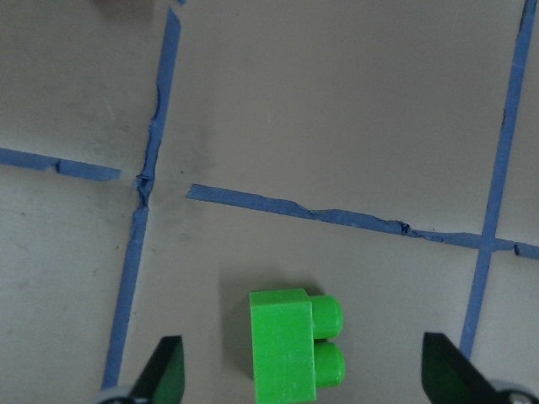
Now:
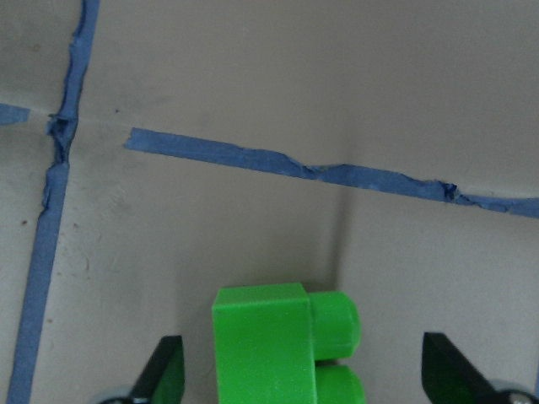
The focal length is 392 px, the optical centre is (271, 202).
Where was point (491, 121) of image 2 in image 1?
[434, 181]
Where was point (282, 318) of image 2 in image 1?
[295, 313]
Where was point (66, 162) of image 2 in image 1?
[146, 206]
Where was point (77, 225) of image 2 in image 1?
[153, 249]
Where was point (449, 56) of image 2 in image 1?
[407, 136]
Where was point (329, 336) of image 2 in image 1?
[323, 325]
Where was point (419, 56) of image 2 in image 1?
[387, 136]
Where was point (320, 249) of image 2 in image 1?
[317, 266]
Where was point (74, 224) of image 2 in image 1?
[152, 249]
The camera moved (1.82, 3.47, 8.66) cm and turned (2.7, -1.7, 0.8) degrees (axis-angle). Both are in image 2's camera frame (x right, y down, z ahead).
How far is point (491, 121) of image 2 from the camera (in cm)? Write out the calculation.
In image 1: (434, 181)
Lens distortion: small
Without the rotation = (434, 181) rotated by (-2.7, 1.7, -0.8) degrees = (447, 197)
Parallax in y = 197 - 121 = 76 px
Pixels from centre = 197 - 202 = -5 px
Depth = (focal length * move down - pixels from centre * move ahead) / parallax = (392 * 3.47 - (-5) * 8.66) / 76 = (1360.24 - (-43.3)) / 76 = 1403.54 / 76 = 18.5 cm
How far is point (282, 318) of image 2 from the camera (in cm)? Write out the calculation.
In image 1: (295, 313)
Lens distortion: small
Without the rotation = (295, 313) rotated by (-2.7, 1.7, -0.8) degrees = (309, 333)
Parallax in x = 309 - 282 = 27 px
Pixels from centre = 309 - 271 = 38 px
Depth = (focal length * move right - pixels from centre * move ahead) / parallax = (392 * 1.82 - 38 * 8.66) / 27 = (713.44 - 329.08) / 27 = 384.36 / 27 = 14.2 cm
